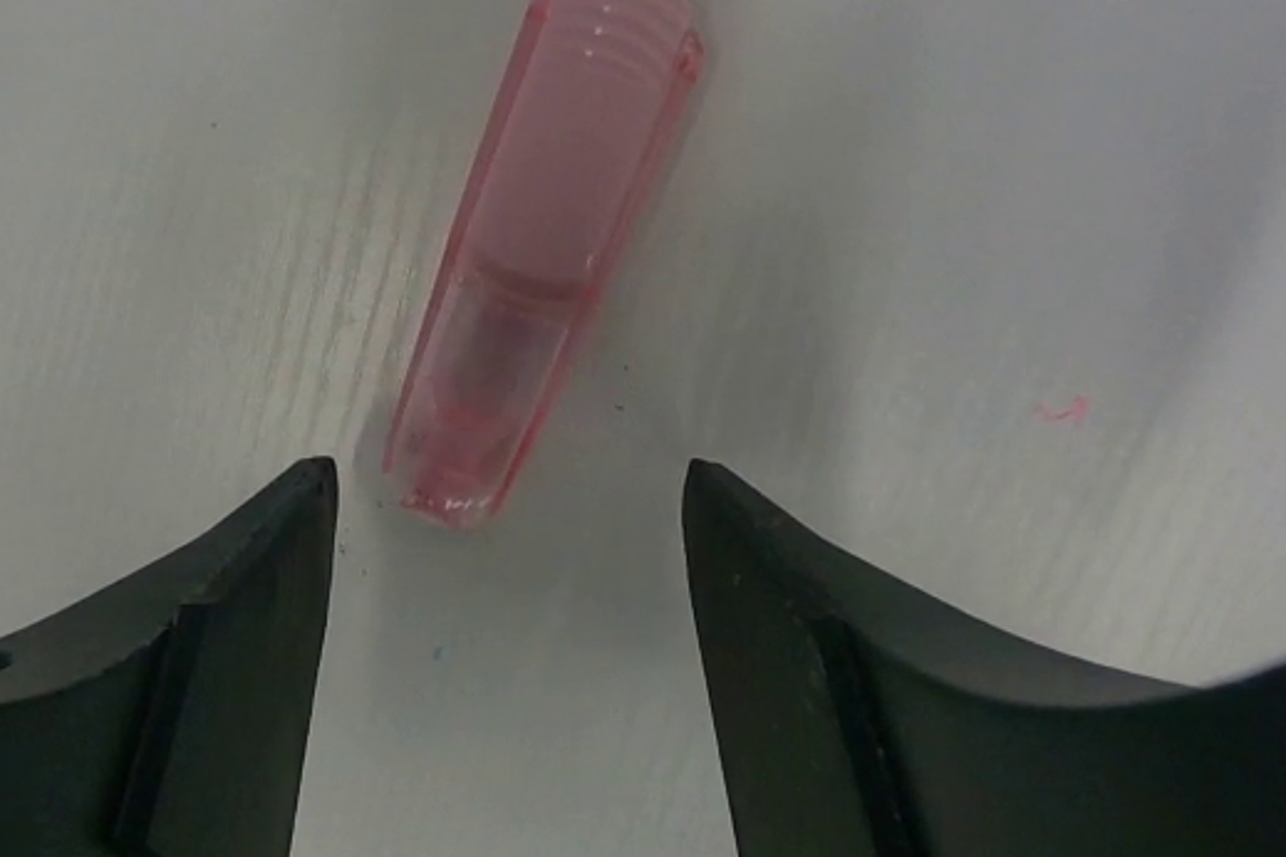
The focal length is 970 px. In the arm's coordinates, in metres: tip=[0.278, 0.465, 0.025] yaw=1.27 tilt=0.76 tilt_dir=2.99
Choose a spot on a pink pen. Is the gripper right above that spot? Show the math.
Pink pen: at (600, 75)
Going straight down, the gripper lands at: (514, 476)
Offset right in the picture ≈ 0.014 m
Offset up in the picture ≈ 0.061 m
Picture right, in the arm's axes = (cos(yaw), sin(yaw)) = (cos(1.27), sin(1.27)) = (0.296, 0.955)
Picture up, in the arm's axes = (-sin(yaw), cos(yaw)) = (-0.955, 0.296)
Move = offset right · picture right + offset up · picture up = 0.014 · (0.296, 0.955) + 0.061 · (-0.955, 0.296) = (-0.054, 0.031) m
Goal = tip + move = (0.278, 0.465) + (-0.054, 0.031) = (0.224, 0.496) m
Distance to move = √((-0.054)² + 0.031²) = 0.062 m
Lined up (within 0.02 m)? 0.062 ≥ 0.02, so no
